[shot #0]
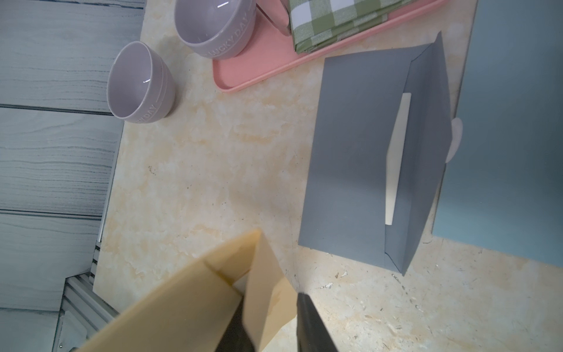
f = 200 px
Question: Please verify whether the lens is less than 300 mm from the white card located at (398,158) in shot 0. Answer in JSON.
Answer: {"result": true}

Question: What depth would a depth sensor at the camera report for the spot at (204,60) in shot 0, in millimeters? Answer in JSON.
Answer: {"result_mm": 328}

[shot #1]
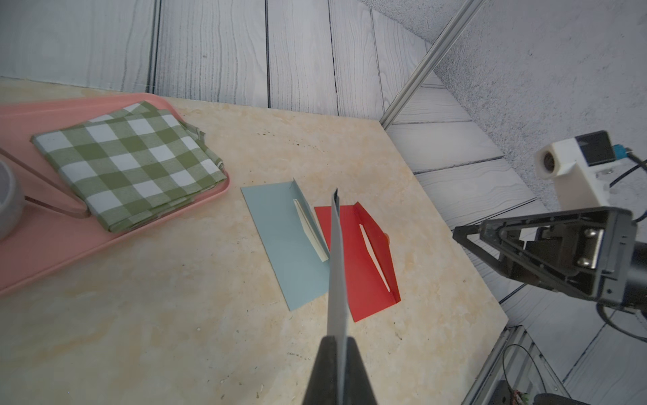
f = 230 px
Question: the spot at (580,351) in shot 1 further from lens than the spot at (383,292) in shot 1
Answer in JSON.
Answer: {"result": true}

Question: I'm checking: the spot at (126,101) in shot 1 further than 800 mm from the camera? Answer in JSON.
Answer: {"result": false}

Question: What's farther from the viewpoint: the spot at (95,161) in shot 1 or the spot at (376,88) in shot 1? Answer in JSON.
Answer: {"result": "spot at (376,88) in shot 1"}

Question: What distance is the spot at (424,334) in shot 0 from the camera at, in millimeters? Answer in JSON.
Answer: {"result_mm": 189}

